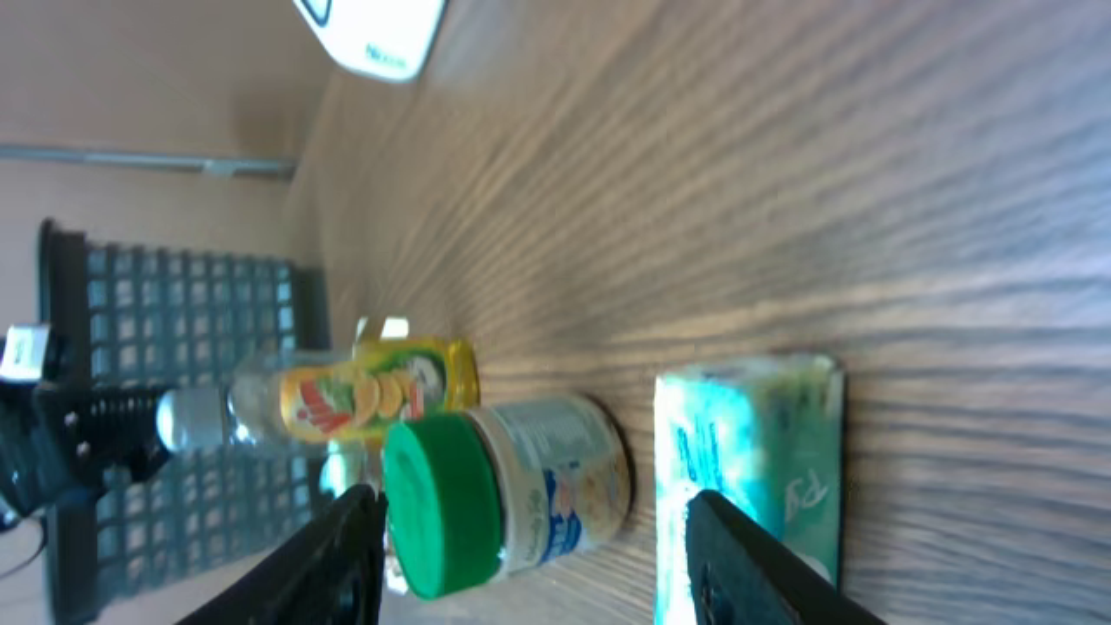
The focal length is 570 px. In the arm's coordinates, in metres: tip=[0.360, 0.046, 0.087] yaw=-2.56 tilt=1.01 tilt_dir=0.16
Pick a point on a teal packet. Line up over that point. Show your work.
Teal packet: pixel (750, 410)
Going straight down, the gripper lands at: (773, 450)
Gap right in the image ≈ -0.003 m
Gap up in the image ≈ 0.010 m
Image right, in the arm's axes = (cos(yaw), sin(yaw)) = (cos(-2.56), sin(-2.56)) = (-0.836, -0.549)
Image up, in the arm's axes = (-sin(yaw), cos(yaw)) = (0.549, -0.836)
Move = gap right × image right + gap up × image up = -0.003 × (-0.836, -0.549) + 0.010 × (0.549, -0.836) = (0.008, -0.007) m
Target = tip + move = (0.360, 0.046) + (0.008, -0.007) = (0.368, 0.039) m
Length of the move = √(0.008² + (-0.007)²) = 0.011 m
Lined up to begin with (within 0.02 m)? 0.011 < 0.02, so yes
